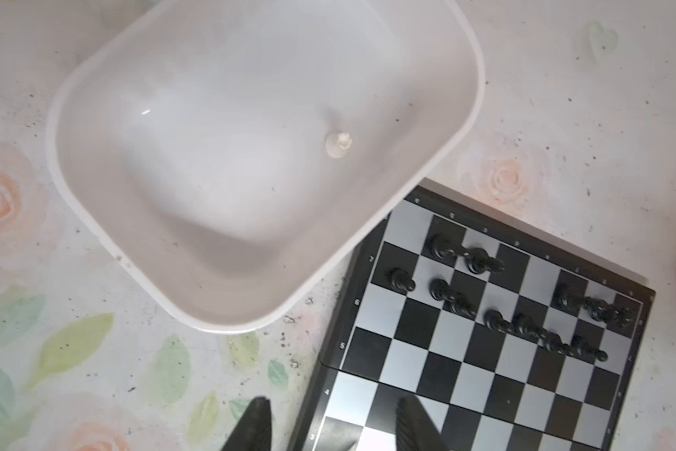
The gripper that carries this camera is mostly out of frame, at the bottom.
Question: From the wrist camera, does the white tub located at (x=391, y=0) show up left or right of the gripper?
Answer: right

Question: Find how much the white tub is above or below the end effector axis, per the wrist camera. (Unit: m) No need to be exact. Number only. Positive means down.
Answer: -0.10

Question: Question for the scene: gripper goes 0.5 metres ahead in its facing direction — is the white tub still beyond it? (Y/N)
Answer: N

